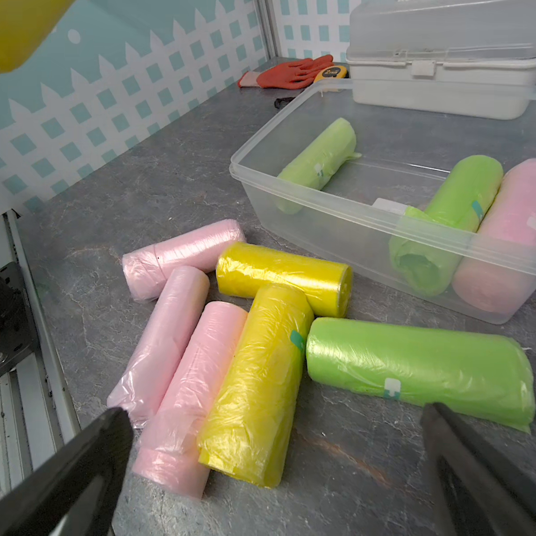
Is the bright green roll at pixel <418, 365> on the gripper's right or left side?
Right.
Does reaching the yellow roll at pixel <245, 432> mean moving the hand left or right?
Left.
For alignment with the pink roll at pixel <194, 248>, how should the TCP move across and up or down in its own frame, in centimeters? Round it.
Left 9 centimeters / down 5 centimeters.
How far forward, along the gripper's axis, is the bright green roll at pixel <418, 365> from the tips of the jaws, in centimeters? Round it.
9 centimeters.
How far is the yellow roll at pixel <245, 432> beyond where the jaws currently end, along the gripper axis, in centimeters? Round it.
6 centimeters.
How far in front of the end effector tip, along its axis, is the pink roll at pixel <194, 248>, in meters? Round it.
0.24 meters.
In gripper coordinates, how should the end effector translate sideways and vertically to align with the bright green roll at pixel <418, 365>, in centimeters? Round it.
Right 10 centimeters / down 6 centimeters.
